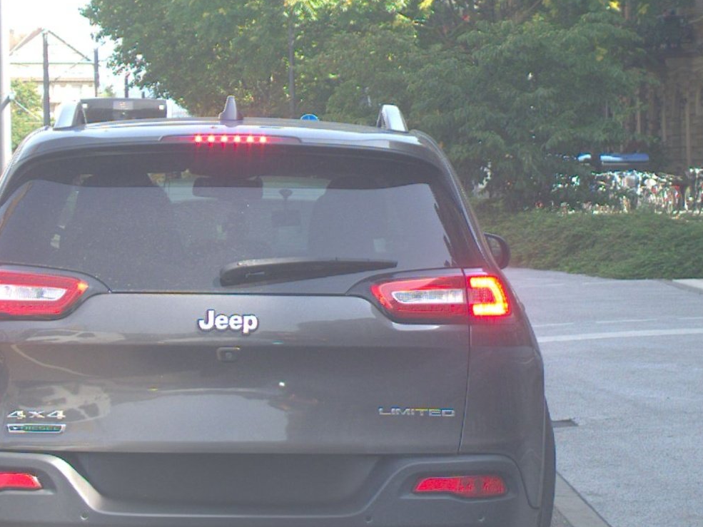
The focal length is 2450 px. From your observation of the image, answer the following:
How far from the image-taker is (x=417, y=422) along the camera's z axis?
6351mm

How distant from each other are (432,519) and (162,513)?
2.29 feet

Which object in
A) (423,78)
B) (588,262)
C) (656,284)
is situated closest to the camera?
(656,284)

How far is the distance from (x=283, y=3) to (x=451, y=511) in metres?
64.8

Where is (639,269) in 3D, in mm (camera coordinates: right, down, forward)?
(3187, 63, 27317)

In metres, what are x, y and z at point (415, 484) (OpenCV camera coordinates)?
(0.16, 0.57, 6.35)

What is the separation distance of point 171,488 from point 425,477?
26.3 inches

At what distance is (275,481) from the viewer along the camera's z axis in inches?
251

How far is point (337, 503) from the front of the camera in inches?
250

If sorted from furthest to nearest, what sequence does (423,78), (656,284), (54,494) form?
(423,78) > (656,284) > (54,494)

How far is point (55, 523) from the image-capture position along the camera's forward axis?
20.6ft

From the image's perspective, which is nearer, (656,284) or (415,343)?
(415,343)

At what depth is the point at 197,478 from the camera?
6368 mm

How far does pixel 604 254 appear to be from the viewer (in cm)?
2945

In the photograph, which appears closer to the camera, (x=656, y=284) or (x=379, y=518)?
(x=379, y=518)

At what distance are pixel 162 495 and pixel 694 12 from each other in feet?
213

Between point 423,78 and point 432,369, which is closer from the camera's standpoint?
point 432,369

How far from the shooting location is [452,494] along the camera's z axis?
634 cm

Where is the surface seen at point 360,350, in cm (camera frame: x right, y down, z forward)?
(2, 22, 624)

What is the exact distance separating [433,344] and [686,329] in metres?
13.6

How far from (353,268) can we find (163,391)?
604 millimetres

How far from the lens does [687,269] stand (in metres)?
26.9

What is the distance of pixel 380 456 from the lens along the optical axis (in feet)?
20.7
